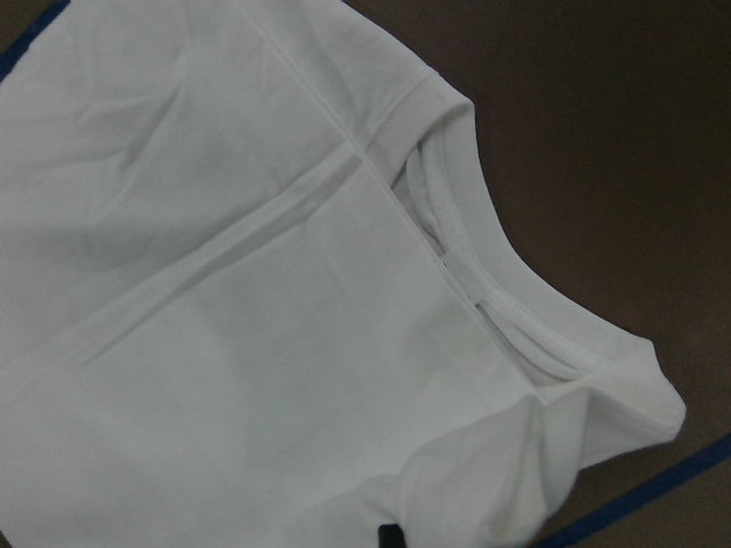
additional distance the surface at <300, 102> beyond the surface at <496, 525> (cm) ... 10.4
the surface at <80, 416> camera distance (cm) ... 31.5
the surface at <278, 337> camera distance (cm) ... 28.9
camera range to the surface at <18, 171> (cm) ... 30.5
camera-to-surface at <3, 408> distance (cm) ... 32.3
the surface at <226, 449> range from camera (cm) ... 29.9
